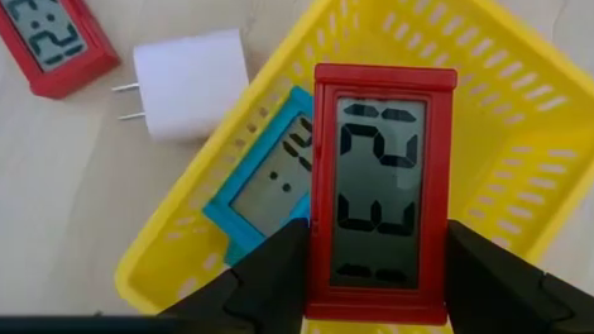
Is the small red digital clock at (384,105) too wide for the jaws at an opening of 5 cm? Return a boolean.

False

camera frame: the location of the small red digital clock at (384,105) relative to the yellow tray at (398,14), as left/right, up/down, forward/back distances?

1 cm to the left, 5 cm down, 7 cm back.

